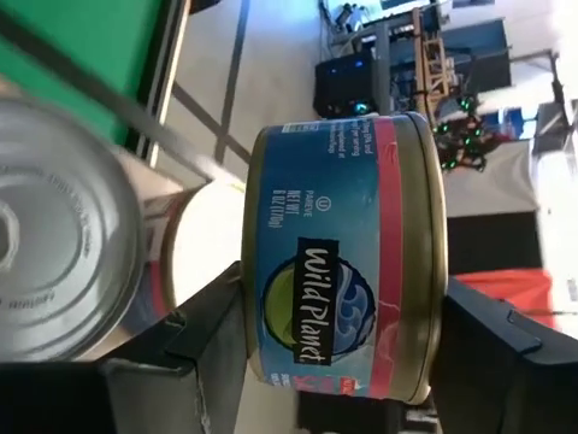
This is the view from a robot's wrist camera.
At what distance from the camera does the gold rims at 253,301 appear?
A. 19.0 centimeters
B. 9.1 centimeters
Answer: B
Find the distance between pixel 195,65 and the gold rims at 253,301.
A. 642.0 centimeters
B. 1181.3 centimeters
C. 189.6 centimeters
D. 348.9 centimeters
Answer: C
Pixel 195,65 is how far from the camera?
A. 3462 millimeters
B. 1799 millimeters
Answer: B
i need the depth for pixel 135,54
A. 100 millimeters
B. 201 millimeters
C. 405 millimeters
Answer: C
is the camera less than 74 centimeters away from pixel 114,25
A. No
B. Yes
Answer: B
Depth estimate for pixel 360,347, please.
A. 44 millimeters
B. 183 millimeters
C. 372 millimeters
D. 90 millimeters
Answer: D
